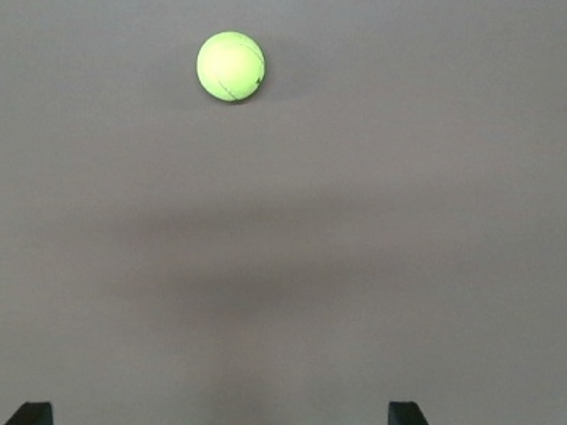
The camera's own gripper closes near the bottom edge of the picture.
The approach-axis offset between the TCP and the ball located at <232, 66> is 385 millimetres.
